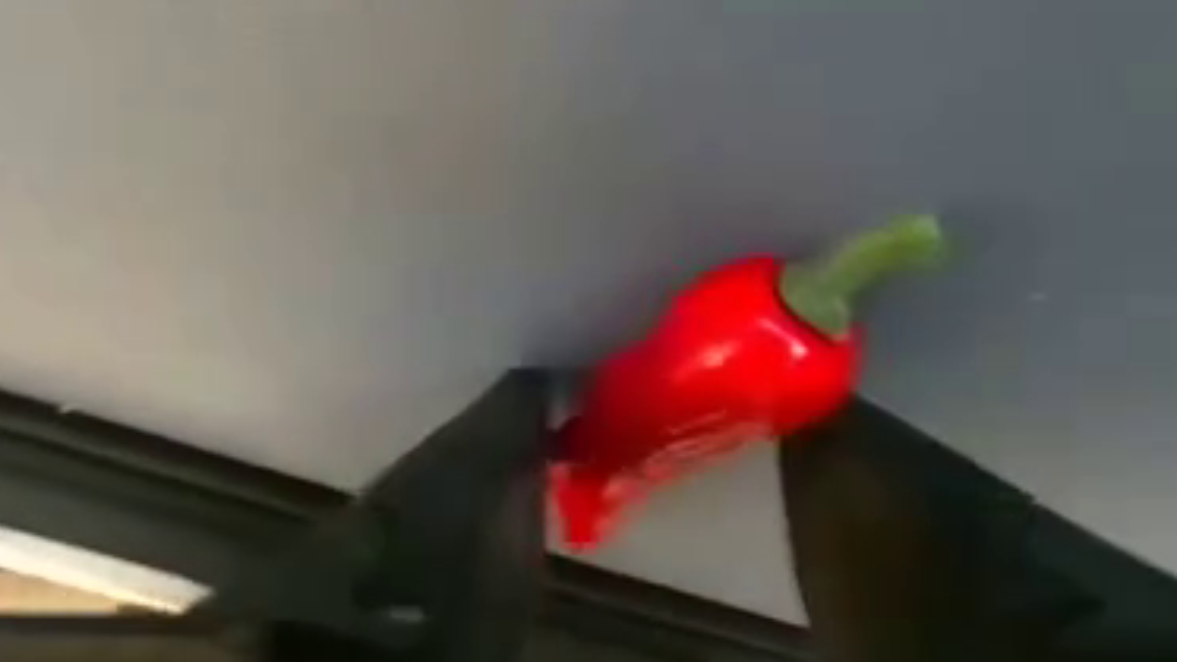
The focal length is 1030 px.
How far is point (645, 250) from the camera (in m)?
0.10
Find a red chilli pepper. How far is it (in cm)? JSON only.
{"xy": [714, 370], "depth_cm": 9.6}
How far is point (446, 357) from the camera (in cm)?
12.1
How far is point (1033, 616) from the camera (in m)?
0.06
